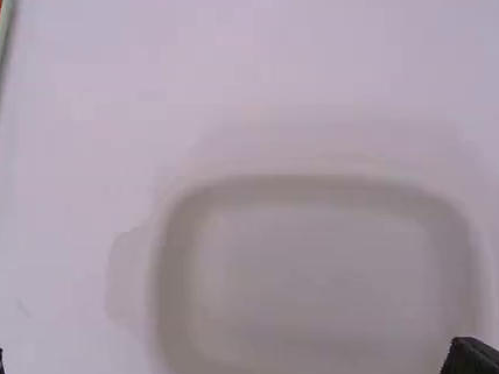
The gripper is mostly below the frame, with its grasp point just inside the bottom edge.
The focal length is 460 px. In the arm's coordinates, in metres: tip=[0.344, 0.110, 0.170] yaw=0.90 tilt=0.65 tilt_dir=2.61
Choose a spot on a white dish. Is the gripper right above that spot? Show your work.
White dish: at (316, 288)
Spot straight below the gripper: (262, 312)
Offset right in the picture ≈ 0.035 m
Offset up in the picture ≈ 0.015 m
Picture right, in the arm's axes = (cos(yaw), sin(yaw)) = (cos(0.90), sin(0.90)) = (0.622, 0.783)
Picture up, in the arm's axes = (-sin(yaw), cos(yaw)) = (-0.783, 0.622)
Move = offset right * picture right + offset up * picture up = 0.035 * (0.622, 0.783) + 0.015 * (-0.783, 0.622) = (0.010, 0.037) m
Goal = tip + move = (0.344, 0.110) + (0.010, 0.037) = (0.354, 0.147) m
Distance to move = sqrt(0.010^2 + 0.037^2) = 0.038 m
Lined up (within 0.02 m)? 0.038 >= 0.02, so no
